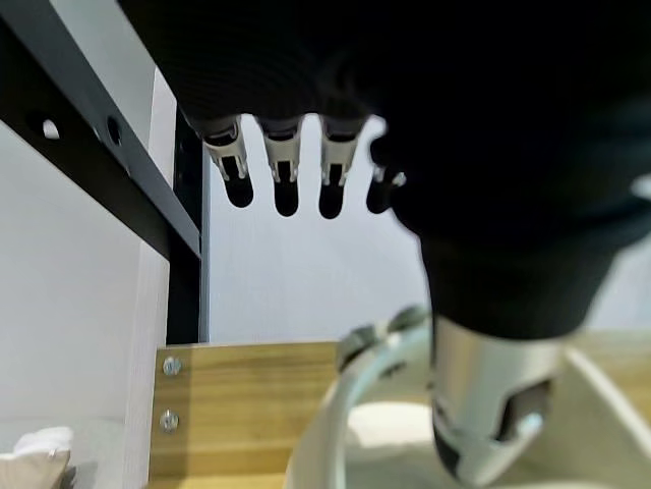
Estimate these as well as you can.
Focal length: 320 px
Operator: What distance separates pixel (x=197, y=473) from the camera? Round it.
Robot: Along the camera's viewing axis, pixel (x=197, y=473) is 4 inches out.
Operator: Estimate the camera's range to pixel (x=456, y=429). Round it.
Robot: The z-distance from the camera to pixel (x=456, y=429) is 3 inches.
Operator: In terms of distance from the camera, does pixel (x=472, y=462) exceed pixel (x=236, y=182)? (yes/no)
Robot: no
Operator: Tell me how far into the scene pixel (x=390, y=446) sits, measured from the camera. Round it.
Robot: Relative to the camera, pixel (x=390, y=446) sits at a depth of 4 inches.
